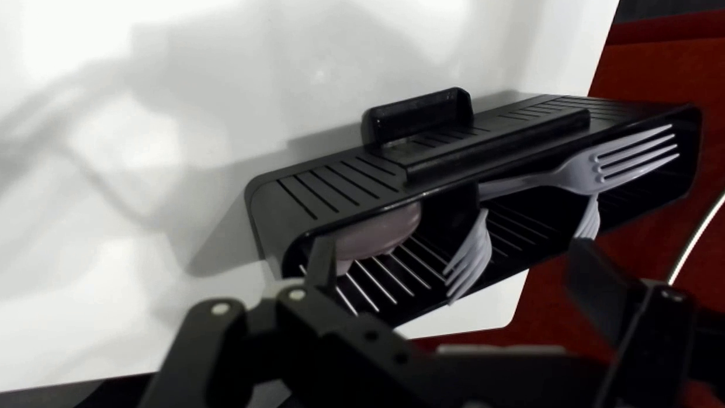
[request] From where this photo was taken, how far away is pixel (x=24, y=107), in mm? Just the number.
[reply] 217
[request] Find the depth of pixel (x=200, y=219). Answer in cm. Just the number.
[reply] 26.5
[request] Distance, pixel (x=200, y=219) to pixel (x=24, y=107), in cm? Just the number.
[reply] 10.2
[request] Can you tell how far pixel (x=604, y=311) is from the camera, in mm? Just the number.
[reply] 133
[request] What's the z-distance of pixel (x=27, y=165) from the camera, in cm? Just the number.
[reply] 22.3
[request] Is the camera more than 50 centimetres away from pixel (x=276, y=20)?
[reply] no
